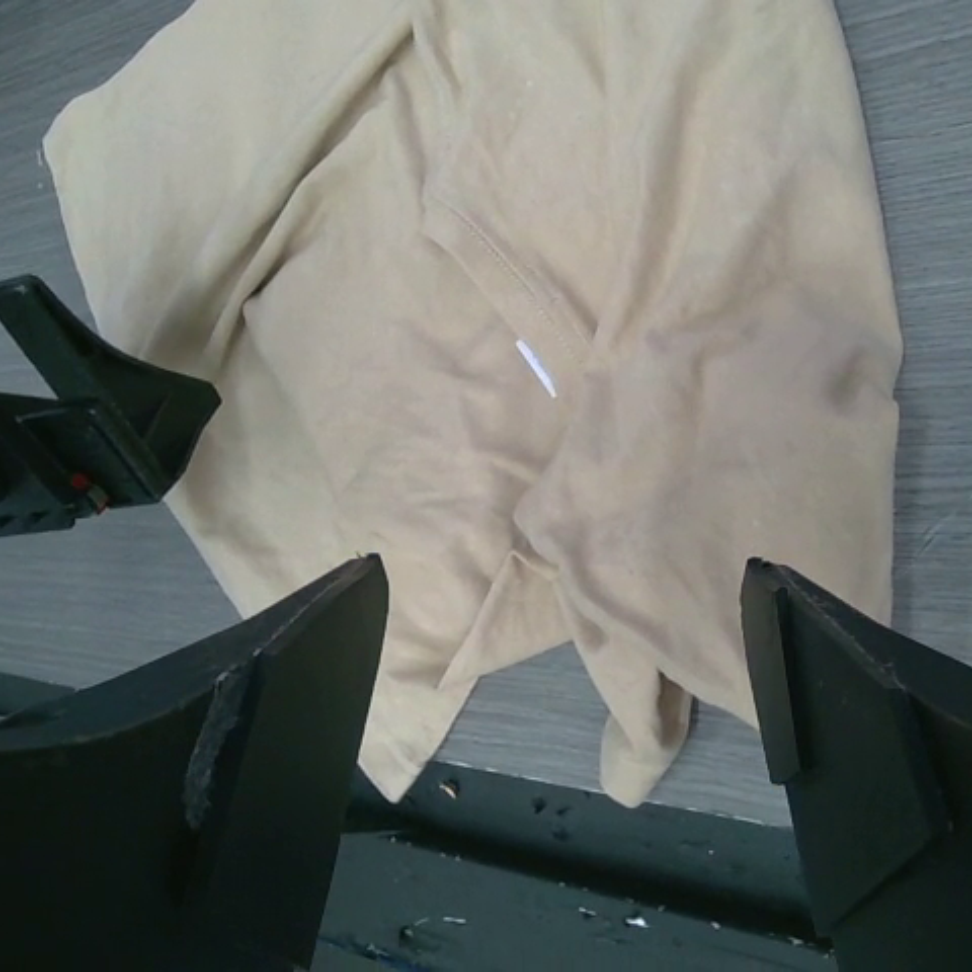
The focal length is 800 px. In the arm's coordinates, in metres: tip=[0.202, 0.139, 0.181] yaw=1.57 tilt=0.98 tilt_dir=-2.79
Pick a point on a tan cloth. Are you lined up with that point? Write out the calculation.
Tan cloth: pixel (343, 211)
Where the gripper would land if it went straight down: (737, 550)
Offset right in the image: about -0.205 m
Offset up in the image: about 0.156 m
Image right, in the arm's axes = (cos(yaw), sin(yaw)) = (cos(1.57), sin(1.57)) = (0.001, 1.000)
Image up, in the arm's axes = (-sin(yaw), cos(yaw)) = (-1.000, 0.001)
Move = offset right * image right + offset up * image up = -0.205 * (0.001, 1.000) + 0.156 * (-1.000, 0.001) = (-0.156, -0.205) m
Target = tip + move = (0.202, 0.139) + (-0.156, -0.205) = (0.046, -0.066) m
Distance to move = sqrt((-0.156)^2 + (-0.205)^2) = 0.258 m
Lined up (within 0.02 m)? 0.258 >= 0.02, so no
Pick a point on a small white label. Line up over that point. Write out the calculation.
Small white label: pixel (531, 359)
Where the gripper would land if it went straight down: (737, 550)
Offset right in the image: about -0.101 m
Offset up in the image: about 0.076 m
Image right, in the arm's axes = (cos(yaw), sin(yaw)) = (cos(1.57), sin(1.57)) = (0.001, 1.000)
Image up, in the arm's axes = (-sin(yaw), cos(yaw)) = (-1.000, 0.001)
Move = offset right * image right + offset up * image up = -0.101 * (0.001, 1.000) + 0.076 * (-1.000, 0.001) = (-0.076, -0.101) m
Target = tip + move = (0.202, 0.139) + (-0.076, -0.101) = (0.126, 0.038) m
Distance to move = sqrt((-0.076)^2 + (-0.101)^2) = 0.126 m
Lined up already (within 0.02 m)? 0.126 >= 0.02, so no
